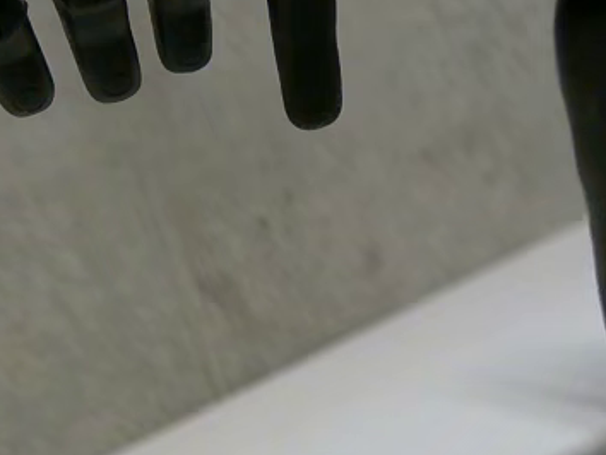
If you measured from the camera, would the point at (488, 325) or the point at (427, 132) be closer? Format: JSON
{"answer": "point at (488, 325)"}
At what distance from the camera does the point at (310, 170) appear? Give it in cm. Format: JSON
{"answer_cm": 71.7}
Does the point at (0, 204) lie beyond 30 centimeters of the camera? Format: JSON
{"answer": true}
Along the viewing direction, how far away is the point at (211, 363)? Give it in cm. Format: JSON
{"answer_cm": 65.5}
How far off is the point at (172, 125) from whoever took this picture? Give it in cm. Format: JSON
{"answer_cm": 64.7}
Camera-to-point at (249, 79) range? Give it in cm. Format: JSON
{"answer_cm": 68.6}
